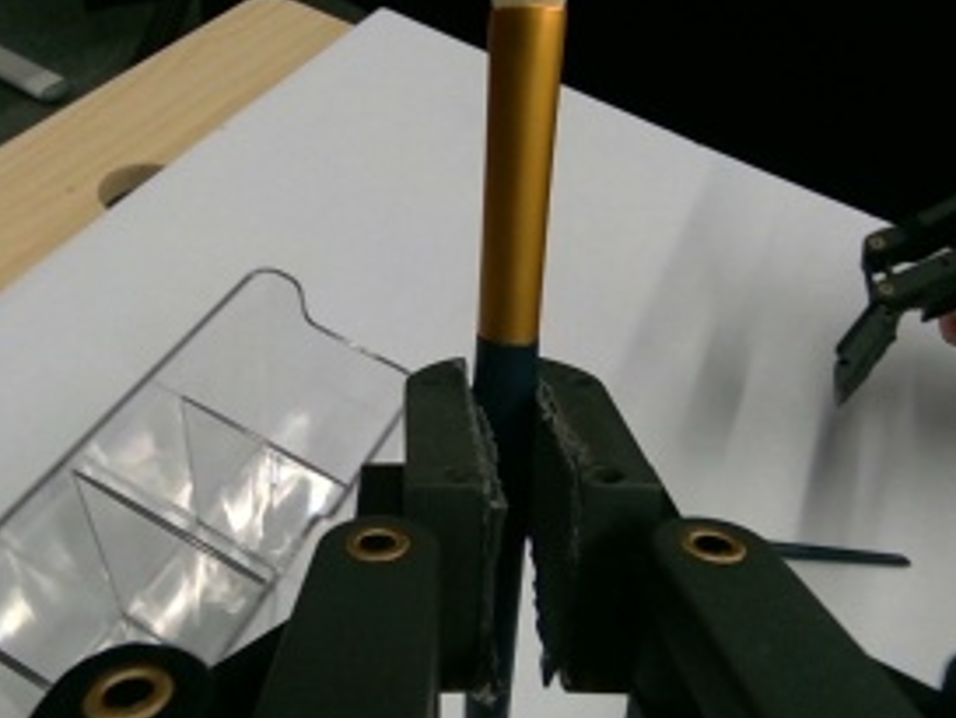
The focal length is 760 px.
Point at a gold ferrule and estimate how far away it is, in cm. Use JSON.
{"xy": [527, 33], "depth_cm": 7.9}
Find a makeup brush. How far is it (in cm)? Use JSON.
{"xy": [516, 383], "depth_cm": 9.6}
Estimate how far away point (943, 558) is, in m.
0.341
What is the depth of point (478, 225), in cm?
42.2
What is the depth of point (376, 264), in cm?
38.9
